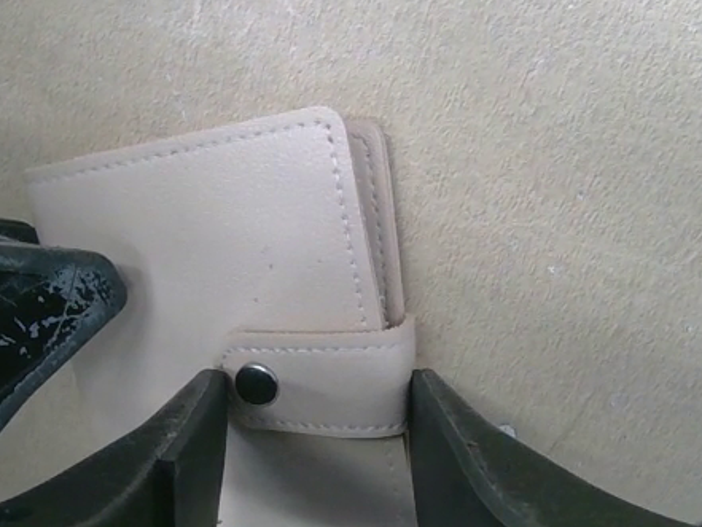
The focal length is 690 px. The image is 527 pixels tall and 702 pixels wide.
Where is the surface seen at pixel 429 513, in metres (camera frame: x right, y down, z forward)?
(0.014, 0.045, 0.122)

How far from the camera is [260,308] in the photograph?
0.145 metres

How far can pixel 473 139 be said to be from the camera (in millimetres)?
144

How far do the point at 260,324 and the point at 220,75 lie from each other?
2.10 inches

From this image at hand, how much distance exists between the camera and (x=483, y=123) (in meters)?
0.143

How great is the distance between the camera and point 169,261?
0.147 m

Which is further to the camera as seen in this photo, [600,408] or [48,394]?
[48,394]

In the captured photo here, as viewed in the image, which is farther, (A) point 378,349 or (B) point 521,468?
(A) point 378,349

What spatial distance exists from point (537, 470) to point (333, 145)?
7.3cm

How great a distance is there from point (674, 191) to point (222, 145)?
9.1 centimetres

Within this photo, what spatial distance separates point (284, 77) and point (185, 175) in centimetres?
2.9

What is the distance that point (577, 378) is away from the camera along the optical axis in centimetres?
15.2

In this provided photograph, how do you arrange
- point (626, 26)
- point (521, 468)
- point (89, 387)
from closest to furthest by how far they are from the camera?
point (521, 468), point (626, 26), point (89, 387)

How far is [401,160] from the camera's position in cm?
14.7

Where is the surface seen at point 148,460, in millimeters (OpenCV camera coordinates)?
(-27, 27, 90)

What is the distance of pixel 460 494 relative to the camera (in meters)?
0.094

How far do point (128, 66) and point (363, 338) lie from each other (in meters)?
0.078

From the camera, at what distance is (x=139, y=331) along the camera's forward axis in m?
0.154

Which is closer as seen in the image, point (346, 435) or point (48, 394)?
point (346, 435)

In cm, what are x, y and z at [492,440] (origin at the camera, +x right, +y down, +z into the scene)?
(2.1, 2.6, 10.2)

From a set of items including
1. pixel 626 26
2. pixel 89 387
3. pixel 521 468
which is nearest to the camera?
pixel 521 468

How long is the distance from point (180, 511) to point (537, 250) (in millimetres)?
90

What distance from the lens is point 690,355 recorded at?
0.148m
